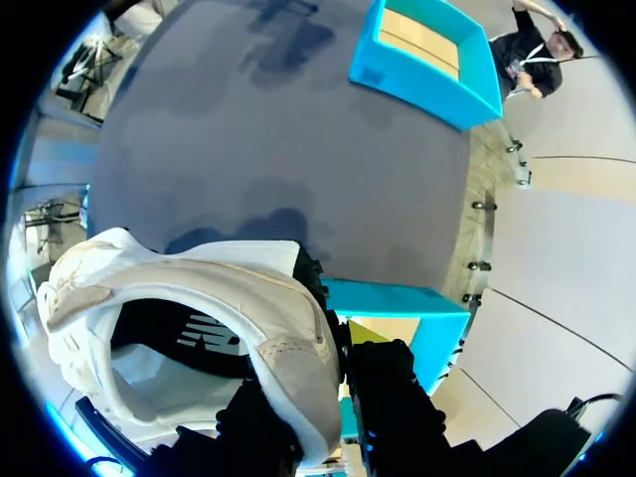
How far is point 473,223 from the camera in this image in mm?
1369

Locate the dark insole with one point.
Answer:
[173,337]

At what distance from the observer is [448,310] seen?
0.320 m

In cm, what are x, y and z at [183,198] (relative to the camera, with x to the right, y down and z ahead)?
(-28.4, -8.8, 31.9)

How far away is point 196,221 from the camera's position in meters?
0.333

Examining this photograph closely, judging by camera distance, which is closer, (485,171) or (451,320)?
(451,320)

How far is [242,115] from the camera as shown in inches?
12.21

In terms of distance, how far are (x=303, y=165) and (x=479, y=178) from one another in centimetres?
160.1

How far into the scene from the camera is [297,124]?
1.096 feet

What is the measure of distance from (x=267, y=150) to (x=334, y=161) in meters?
0.123

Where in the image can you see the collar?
(284, 348)

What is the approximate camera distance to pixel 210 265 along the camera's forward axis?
0.282ft

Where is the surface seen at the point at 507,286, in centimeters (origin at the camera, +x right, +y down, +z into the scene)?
(132.6, 32.0, 115.2)

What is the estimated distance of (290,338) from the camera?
0.068 metres

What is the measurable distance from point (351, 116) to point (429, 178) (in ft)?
0.684

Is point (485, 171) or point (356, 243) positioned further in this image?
point (485, 171)

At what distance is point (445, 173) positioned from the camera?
15.99 inches

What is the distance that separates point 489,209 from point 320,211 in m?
1.608

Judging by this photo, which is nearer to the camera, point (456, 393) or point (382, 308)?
point (382, 308)
